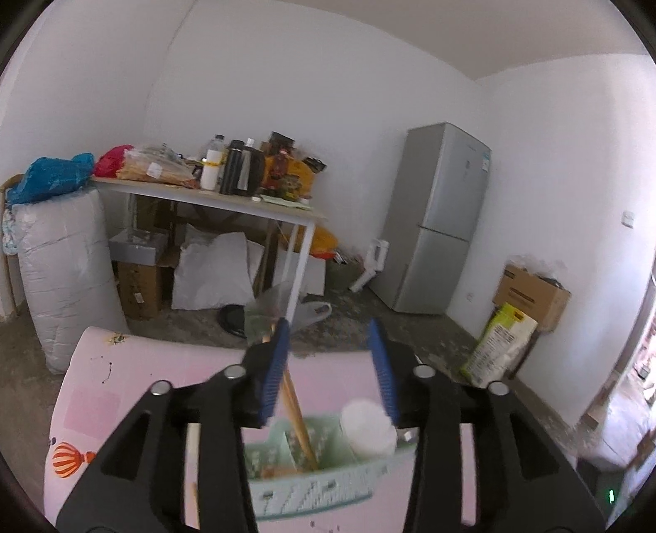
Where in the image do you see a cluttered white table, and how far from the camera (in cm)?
(213, 196), 84.8 cm

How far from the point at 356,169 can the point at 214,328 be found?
1725mm

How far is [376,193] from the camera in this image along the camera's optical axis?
7.388 ft

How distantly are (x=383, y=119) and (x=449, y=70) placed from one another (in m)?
1.165

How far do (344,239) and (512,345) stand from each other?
5.448 ft

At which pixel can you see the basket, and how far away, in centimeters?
(313, 475), 14.7 centimeters

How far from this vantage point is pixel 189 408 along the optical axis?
0.204 ft

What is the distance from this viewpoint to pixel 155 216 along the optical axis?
1.423 meters

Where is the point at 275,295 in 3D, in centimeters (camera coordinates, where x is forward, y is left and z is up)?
(148.5, 31.4, -17.5)

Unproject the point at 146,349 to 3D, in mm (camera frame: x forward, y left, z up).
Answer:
(367, 336, -154)

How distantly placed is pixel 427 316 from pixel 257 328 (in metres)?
1.521

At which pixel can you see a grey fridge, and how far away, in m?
[437,222], 1.824 m

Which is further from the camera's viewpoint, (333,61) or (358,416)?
(333,61)

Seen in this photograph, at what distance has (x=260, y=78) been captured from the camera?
5.620ft

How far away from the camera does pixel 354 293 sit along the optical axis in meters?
2.221

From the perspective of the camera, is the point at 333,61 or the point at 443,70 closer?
the point at 333,61

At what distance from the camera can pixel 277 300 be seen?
145.7 centimetres

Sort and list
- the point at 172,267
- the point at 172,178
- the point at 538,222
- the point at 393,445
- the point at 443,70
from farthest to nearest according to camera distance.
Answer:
the point at 443,70 > the point at 538,222 > the point at 172,267 > the point at 172,178 > the point at 393,445

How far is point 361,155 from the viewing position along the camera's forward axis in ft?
6.923

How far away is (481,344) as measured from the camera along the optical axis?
4.098ft

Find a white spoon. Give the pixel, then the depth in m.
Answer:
(367, 426), 0.181 m
